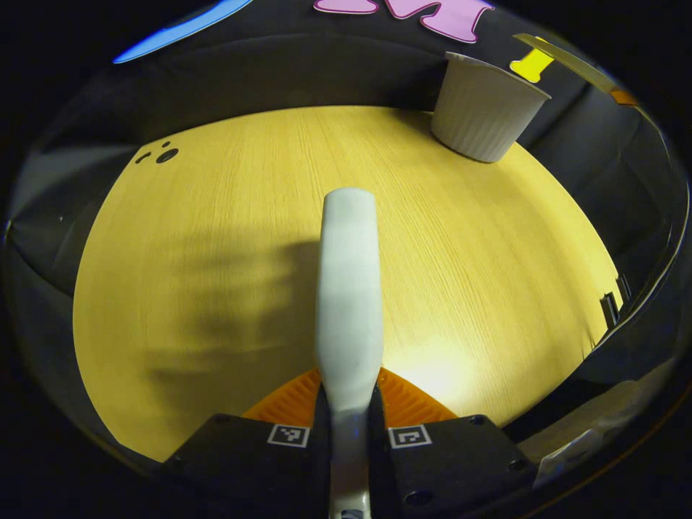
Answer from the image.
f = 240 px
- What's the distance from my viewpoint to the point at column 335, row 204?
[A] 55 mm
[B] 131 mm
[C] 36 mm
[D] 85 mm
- [B] 131 mm
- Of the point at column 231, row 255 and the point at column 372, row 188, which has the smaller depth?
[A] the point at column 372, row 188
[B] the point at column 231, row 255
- [B] the point at column 231, row 255
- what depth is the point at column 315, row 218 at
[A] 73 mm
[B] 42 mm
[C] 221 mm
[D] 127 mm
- [C] 221 mm
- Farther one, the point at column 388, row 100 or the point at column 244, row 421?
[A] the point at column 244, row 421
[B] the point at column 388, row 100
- [B] the point at column 388, row 100
